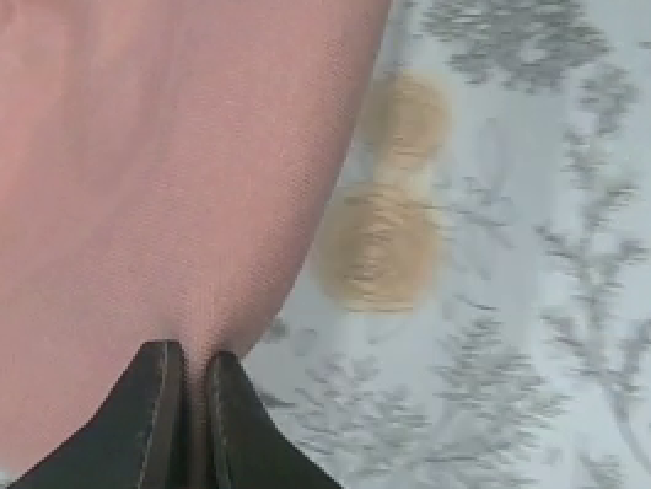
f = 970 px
Prompt: How far does the camera sit from pixel [612, 278]?
(1) 313 mm
(2) 145 mm
Response: (1) 313 mm

Prompt: please estimate depth for pixel [148, 364]
(1) 64 mm
(2) 92 mm
(3) 133 mm
Response: (3) 133 mm

Prompt: how far between pixel [148, 364] and pixel [256, 74]
(1) 55 mm
(2) 35 mm
Response: (1) 55 mm

Prompt: What's the distance from my viewpoint to pixel [576, 43]?
(1) 589 mm
(2) 169 mm
(3) 316 mm
(4) 1101 mm
Response: (3) 316 mm

Prompt: Is pixel [256, 74] located more distant from the camera compared to pixel [431, 192]?
(1) Yes
(2) No
Response: (2) No

